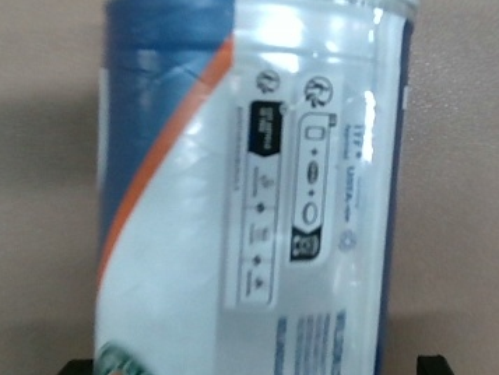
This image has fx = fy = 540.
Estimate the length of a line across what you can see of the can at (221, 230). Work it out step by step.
True size ≈ 6.3 cm
Endpoints: (102, 227), (390, 236)
Apparent size = √((390 - 102)² + (236 - 227)²) = 288 px
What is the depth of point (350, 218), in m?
0.112
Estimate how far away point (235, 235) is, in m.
0.104
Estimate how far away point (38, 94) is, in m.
0.167
